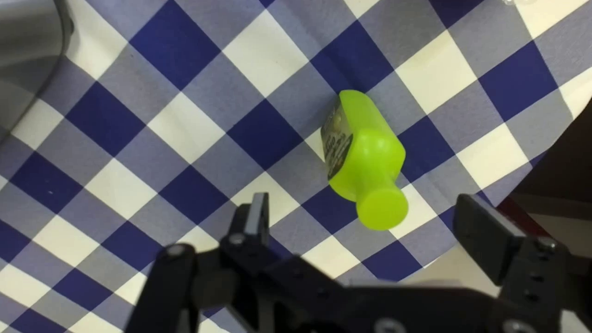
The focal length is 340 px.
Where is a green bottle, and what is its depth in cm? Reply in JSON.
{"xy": [362, 147], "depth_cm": 17.1}
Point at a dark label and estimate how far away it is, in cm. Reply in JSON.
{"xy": [336, 132], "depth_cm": 21.0}
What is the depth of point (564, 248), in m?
0.115
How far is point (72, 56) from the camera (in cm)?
23.2
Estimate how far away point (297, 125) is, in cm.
25.8
